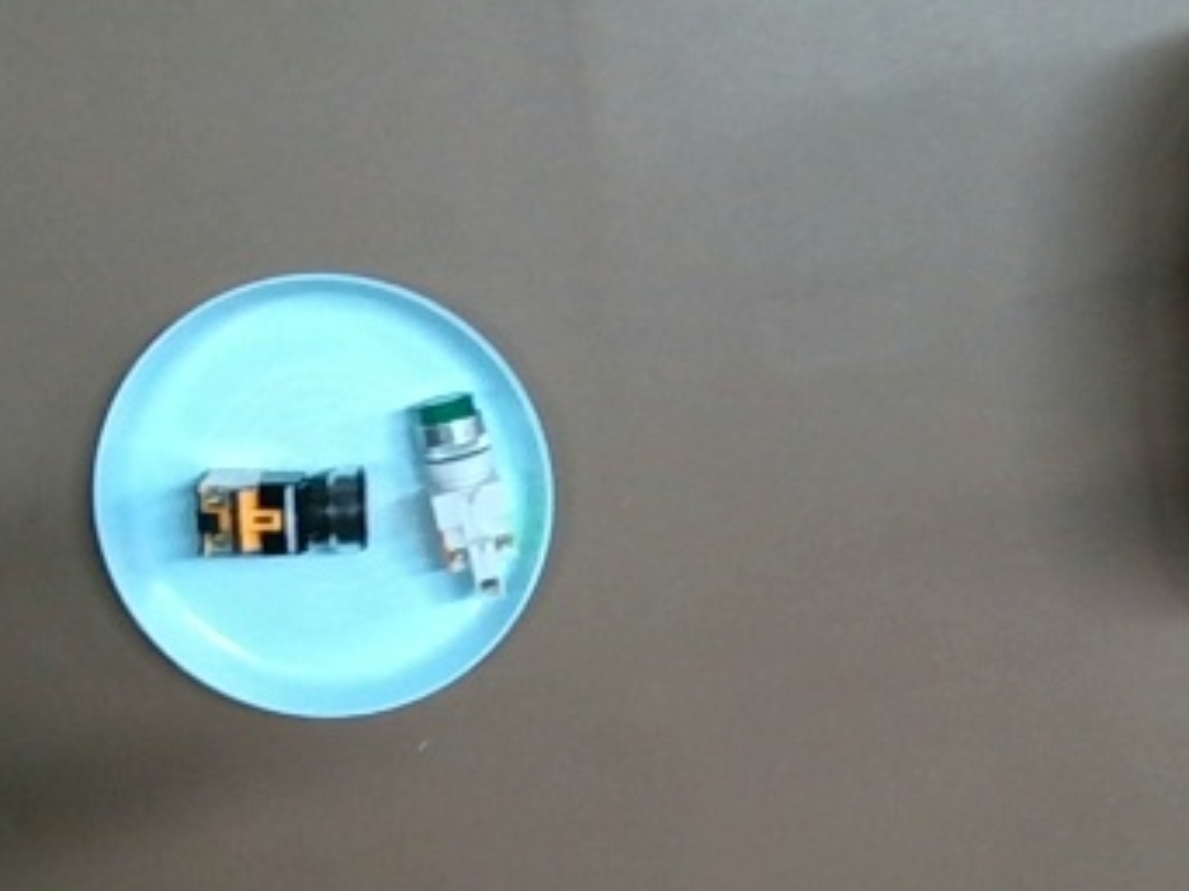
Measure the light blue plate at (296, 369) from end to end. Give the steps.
Actual span ~ 18.7 cm
Edge pixels: (95, 495), (552, 495)
Apparent span = 552 - 95 = 457 px
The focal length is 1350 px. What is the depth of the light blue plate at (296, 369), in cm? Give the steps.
Depth = focal length * actual span / apparent span = 1350 * 18.7 / 457 = 55.2 cm
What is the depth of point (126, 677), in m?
0.58
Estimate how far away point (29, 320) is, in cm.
53.4
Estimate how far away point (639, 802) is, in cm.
61.7
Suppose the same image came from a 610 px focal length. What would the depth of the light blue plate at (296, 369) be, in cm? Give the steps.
Depth = focal length * actual span / apparent span = 610 * 18.7 / 457 = 25.0 cm
